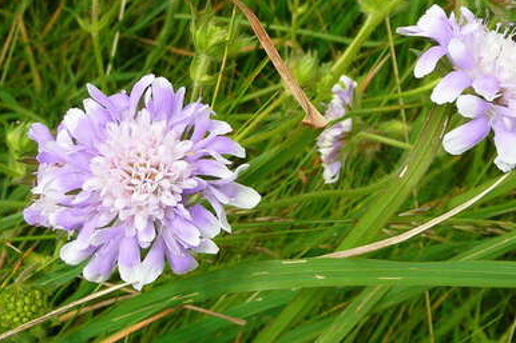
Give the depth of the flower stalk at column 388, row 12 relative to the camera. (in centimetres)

18.4 centimetres.

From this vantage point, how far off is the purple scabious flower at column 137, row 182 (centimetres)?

15.9 centimetres.

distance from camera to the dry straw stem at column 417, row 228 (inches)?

6.9 inches.

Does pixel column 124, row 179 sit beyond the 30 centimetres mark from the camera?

No.

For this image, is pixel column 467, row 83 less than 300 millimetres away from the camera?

Yes.

